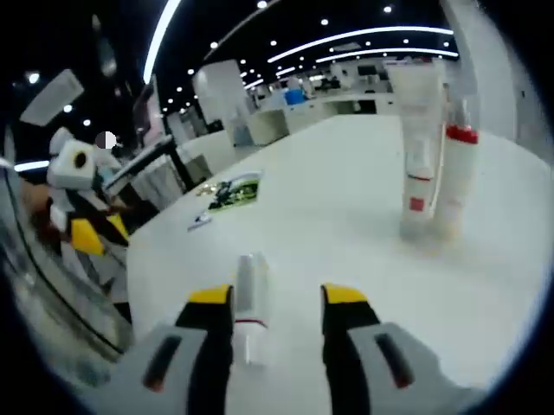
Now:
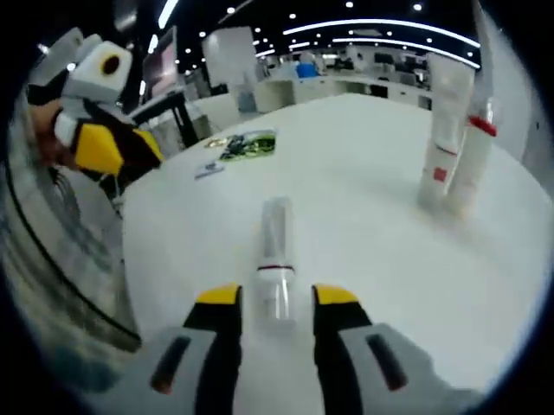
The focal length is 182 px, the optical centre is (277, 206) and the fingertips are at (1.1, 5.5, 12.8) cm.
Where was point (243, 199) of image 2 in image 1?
[230, 251]
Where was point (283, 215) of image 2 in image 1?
[253, 274]
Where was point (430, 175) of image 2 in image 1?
[407, 205]
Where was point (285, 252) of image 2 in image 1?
[254, 308]
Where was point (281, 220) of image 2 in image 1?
[251, 279]
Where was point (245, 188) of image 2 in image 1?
[229, 240]
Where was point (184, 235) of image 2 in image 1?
[179, 288]
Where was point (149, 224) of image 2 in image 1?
[149, 277]
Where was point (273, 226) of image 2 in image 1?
[245, 283]
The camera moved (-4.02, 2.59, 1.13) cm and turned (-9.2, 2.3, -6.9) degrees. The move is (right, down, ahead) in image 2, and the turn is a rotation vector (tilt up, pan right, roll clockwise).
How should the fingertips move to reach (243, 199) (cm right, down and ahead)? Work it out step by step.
Match in image 1: (230, 251)
Lens distortion: too large to triangulate
Depth ≈ 23.7 cm
Right of the camera = (x − centre x) × depth / focal length = (243 − 277) × 23.7 / 182 = -4.4 cm
Down from the camera = (y − centre y) × depth / focal length = (199 − 206) × 23.7 / 182 = -0.9 cm
From the fingertips = (right, down, depth) − fingertips = (-4.4, -0.9, 23.7) − (1.1, 5.5, 12.8) = (-5.5, -6.4, 10.9) cm
Between the fingers? no
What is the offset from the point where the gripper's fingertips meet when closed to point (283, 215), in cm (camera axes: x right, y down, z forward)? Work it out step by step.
Match in image 1: (253, 274)
Lens distortion: small
Without the rotation = (253, 274) rotated by (9.2, -2.3, 6.9) degrees = (241, 239)
Parallax in x = 241 − 283 = -42 px
Pixels from centre = 241 − 277 = -36 px
Depth = (focal length × move right − pixels from centre × move ahead) / parallax = (182 × (-4.02) − (-36) × 1.13) / (-42) = (-731.64 − (-40.68)) / (-42) = -690.96 / (-42) = 16.5 cm
Right of the camera = (x − centre x) × depth / focal length = (283 − 277) × 16.5 / 182 = 0.5 cm
Down from the camera = (y − centre y) × depth / focal length = (215 − 206) × 16.5 / 182 = 0.8 cm
From the fingertips = (right, down, depth) − fingertips = (0.5, 0.8, 16.5) − (1.1, 5.5, 12.8) = (-0.6, -4.7, 3.7) cm
Between the fingers? no
